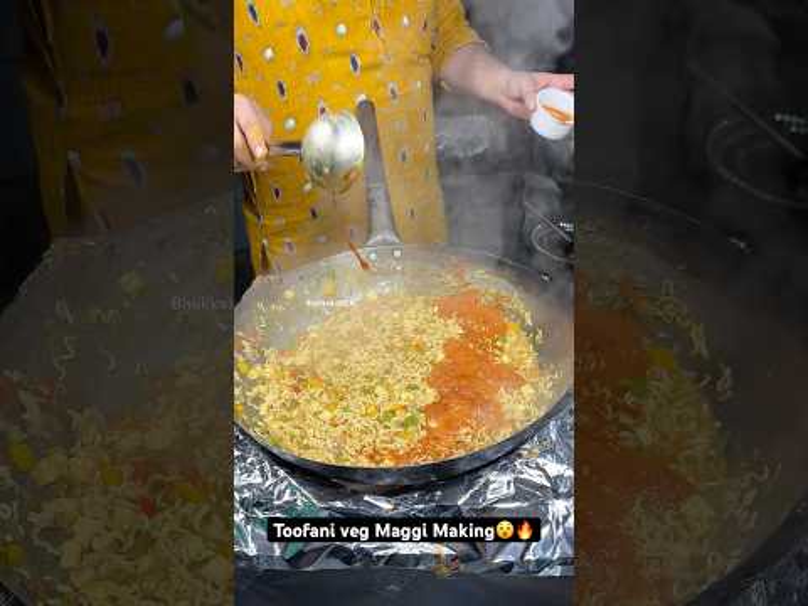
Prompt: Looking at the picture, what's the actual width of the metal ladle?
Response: Approx. 0.09 m

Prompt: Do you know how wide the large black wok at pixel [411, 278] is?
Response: Approx. 0.37 m

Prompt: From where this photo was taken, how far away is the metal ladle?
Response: Approx. 1.41 m

